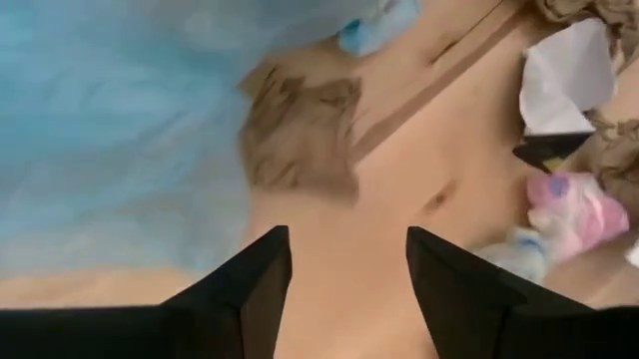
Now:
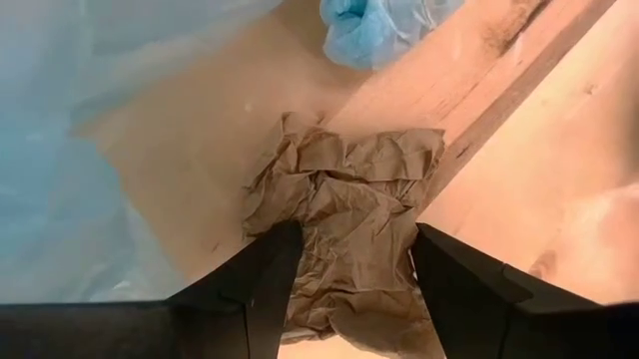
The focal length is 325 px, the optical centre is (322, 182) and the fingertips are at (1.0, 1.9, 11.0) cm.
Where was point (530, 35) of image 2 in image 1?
[445, 58]
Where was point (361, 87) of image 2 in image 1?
[353, 70]
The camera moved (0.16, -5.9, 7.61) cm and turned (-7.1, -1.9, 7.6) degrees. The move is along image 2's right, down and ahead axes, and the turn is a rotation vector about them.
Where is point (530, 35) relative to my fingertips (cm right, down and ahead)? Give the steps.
In image 1: (445, 58)
Lens distortion: small
With the camera's turn undone = (445, 58) rotated by (7.1, 1.9, -7.6) degrees = (444, -10)
Parallax in x = 444 - 530 = -86 px
Pixels from centre = 444 - 322 = 122 px
Depth = (focal length · move right - pixels from centre · move ahead) / parallax = (325 · 0.16 - 122 · 7.61) / (-86) = (52 - 928.42) / (-86) = -876.42 / (-86) = 10.2 cm
Right of the camera = (x - centre x) · depth / focal length = (530 - 322) · 10.2 / 325 = 6.5 cm
Down from the camera = (y - centre y) · depth / focal length = (35 - 182) · 10.2 / 325 = -4.6 cm
Offset = (right, down, depth) - fingertips = (6.5, -4.6, 10.2) - (1.0, 1.9, 11.0) = (5.5, -6.5, -0.8) cm
If I closed now, would that point be between the fingertips? no
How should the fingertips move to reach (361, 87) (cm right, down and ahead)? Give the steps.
In image 1: (353, 70)
Lens distortion: small
With the camera's turn undone = (353, 70) rotated by (7.1, 1.9, -7.6) degrees = (347, 18)
Parallax in y = 18 - 87 = -69 px
Pixels from centre = 18 - 182 = -164 px
Depth = (focal length · move down - pixels from centre · move ahead) / parallax = (325 · (-5.9) - (-164) · 7.61) / (-69) = (-1917.5 - (-1248.04)) / (-69) = -669.46 / (-69) = 9.7 cm
Right of the camera = (x - centre x) · depth / focal length = (361 - 322) · 9.7 / 325 = 1.2 cm
Down from the camera = (y - centre y) · depth / focal length = (87 - 182) · 9.7 / 325 = -2.8 cm
Offset = (right, down, depth) - fingertips = (1.2, -2.8, 9.7) - (1.0, 1.9, 11.0) = (0.2, -4.7, -1.3) cm
If I closed now, would that point be between the fingertips? no
